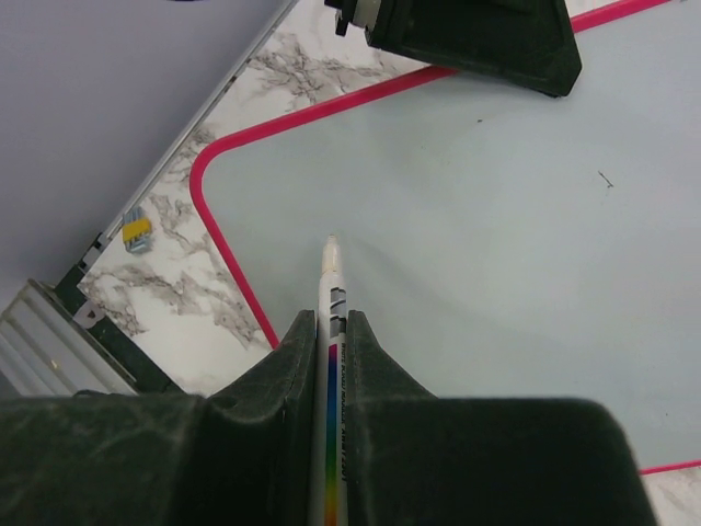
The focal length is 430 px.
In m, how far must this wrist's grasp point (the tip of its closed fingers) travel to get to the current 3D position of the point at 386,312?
0.064

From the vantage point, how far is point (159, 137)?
0.534m

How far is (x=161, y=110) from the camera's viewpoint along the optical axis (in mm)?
519

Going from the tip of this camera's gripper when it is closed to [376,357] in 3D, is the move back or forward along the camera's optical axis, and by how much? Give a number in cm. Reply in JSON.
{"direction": "back", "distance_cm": 4.7}

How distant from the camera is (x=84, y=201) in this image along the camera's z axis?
503mm

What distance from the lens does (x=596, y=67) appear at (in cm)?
16.3

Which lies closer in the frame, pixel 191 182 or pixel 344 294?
pixel 344 294

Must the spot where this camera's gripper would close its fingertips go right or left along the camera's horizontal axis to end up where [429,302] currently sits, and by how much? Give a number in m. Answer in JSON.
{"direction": "right", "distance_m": 0.043}

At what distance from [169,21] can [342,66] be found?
0.198 metres

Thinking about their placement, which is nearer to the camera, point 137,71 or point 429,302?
point 429,302

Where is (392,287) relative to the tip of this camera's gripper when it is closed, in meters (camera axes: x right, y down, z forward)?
(0.025, -0.009, 0.056)

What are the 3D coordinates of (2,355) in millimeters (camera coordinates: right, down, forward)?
(-402, 103, 486)

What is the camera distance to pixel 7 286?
0.487m

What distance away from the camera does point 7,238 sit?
18.04 inches

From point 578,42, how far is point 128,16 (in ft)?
1.496

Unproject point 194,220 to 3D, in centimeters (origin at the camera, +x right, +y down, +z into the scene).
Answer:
(-17.6, -4.9, 47.5)

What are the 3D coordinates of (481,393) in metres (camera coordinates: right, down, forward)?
(0.067, 0.068, 0.226)

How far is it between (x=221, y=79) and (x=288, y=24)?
11.2 cm

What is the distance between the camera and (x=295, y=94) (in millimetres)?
491

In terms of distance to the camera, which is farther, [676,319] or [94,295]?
[94,295]

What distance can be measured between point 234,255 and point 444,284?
10.1cm

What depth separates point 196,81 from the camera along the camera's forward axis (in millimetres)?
537

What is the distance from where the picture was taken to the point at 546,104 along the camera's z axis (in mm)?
171

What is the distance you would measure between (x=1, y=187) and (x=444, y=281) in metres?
0.465

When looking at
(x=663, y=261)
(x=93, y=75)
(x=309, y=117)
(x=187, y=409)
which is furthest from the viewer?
(x=93, y=75)

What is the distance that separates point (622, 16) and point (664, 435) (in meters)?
0.228

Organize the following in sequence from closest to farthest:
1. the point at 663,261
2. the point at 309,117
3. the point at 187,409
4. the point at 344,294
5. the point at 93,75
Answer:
the point at 187,409, the point at 344,294, the point at 309,117, the point at 663,261, the point at 93,75
